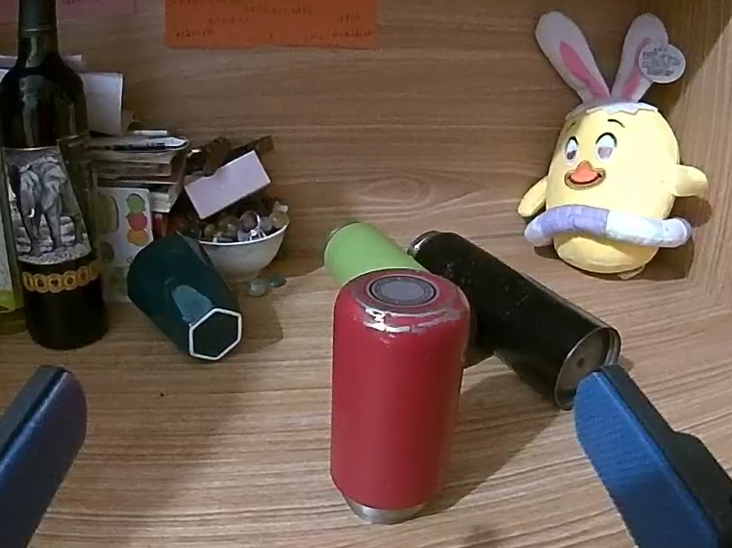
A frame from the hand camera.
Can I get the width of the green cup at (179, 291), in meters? About 0.062 m, judging by the image.
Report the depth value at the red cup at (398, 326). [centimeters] The camera is 23.5 cm from the red cup at (398, 326).
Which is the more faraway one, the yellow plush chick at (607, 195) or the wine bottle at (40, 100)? The yellow plush chick sits farther back.
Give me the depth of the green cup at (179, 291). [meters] Roughly 0.414 m.
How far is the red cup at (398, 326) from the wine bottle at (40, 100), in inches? Approximately 11.6 in.
